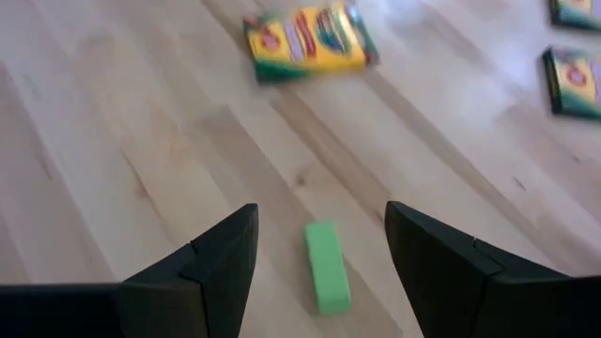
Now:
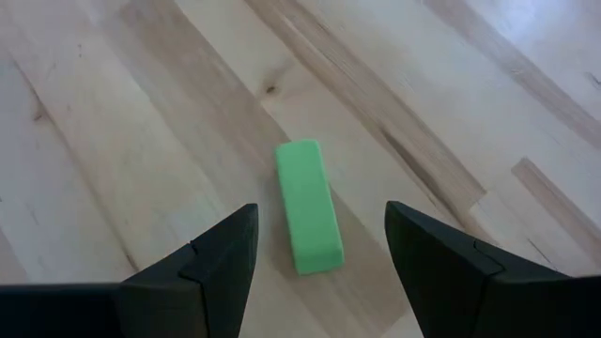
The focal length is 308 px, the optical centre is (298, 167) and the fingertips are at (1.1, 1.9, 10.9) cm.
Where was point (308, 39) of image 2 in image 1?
[327, 147]
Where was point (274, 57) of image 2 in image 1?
[304, 159]
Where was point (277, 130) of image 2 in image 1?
[306, 212]
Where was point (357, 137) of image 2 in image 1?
[360, 220]
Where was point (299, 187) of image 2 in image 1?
[322, 254]
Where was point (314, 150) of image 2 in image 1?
[331, 231]
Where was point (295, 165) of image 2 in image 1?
[319, 239]
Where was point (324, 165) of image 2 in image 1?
[339, 242]
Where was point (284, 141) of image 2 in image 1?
[311, 220]
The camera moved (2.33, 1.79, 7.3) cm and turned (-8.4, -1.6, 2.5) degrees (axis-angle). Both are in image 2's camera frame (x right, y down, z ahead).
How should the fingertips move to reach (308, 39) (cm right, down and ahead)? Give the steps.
In image 1: (327, 147)
Lens distortion: small
With the camera's turn undone = (327, 147) rotated by (8.4, 1.6, -2.5) degrees = (334, 99)
Shift in y = 99 - 39 = 60 px
Pixels from centre = 99 - 167 = -68 px
Depth = (focal length * move down - pixels from centre * move ahead) / shift = (308 * 1.79 - (-68) * 7.3) / 60 = (551.32 - (-496.4)) / 60 = 1047.72 / 60 = 17.5 cm
Right of the camera = (x - centre x) * depth / focal length = (308 - 298) * 17.5 / 308 = 0.6 cm
Down from the camera = (y - centre y) * depth / focal length = (39 - 167) * 17.5 / 308 = -7.3 cm
Offset = (right, down, depth) - fingertips = (0.6, -7.3, 17.5) - (1.1, 1.9, 10.9) = (-0.5, -9.2, 6.6) cm
If I closed now, would that point be between the fingertips? no
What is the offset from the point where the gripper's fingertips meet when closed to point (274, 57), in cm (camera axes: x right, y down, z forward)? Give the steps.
In image 1: (304, 159)
Lens distortion: small
With the camera's turn undone = (304, 159) rotated by (8.4, 1.6, -2.5) degrees = (311, 113)
Shift in y = 113 - 57 = 56 px
Pixels from centre = 113 - 167 = -54 px
Depth = (focal length * move down - pixels from centre * move ahead) / shift = (308 * 1.79 - (-54) * 7.3) / 56 = (551.32 - (-394.2)) / 56 = 945.52 / 56 = 16.9 cm
Right of the camera = (x - centre x) * depth / focal length = (274 - 298) * 16.9 / 308 = -1.3 cm
Down from the camera = (y - centre y) * depth / focal length = (57 - 167) * 16.9 / 308 = -6.0 cm
Offset = (right, down, depth) - fingertips = (-1.3, -6.0, 16.9) - (1.1, 1.9, 10.9) = (-2.4, -7.9, 6.0) cm
If I closed now, would that point be between the fingertips? no
